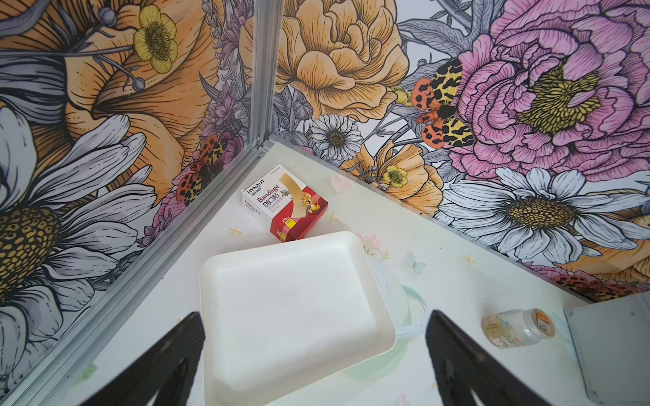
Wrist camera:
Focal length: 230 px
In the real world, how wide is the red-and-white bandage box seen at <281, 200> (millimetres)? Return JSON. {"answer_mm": 134}
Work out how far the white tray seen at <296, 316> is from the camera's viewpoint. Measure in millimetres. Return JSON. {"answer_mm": 360}
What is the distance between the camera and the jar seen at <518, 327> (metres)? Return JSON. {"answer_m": 0.376}
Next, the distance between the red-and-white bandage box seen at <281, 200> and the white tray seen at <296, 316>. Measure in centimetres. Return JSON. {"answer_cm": 18.6}
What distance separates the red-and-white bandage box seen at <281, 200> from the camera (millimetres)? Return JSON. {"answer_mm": 427}
